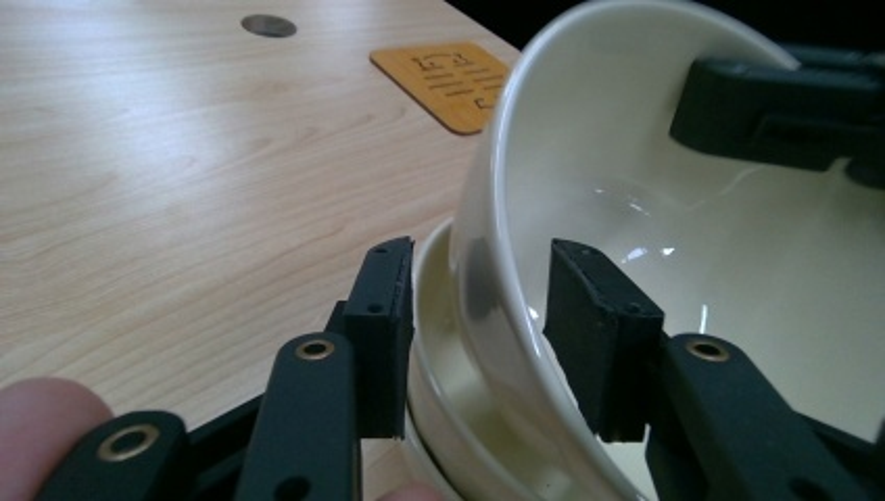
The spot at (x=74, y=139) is 0.0 cm above the table.
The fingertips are 11.2 cm off the table.
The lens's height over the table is 19.5 cm.
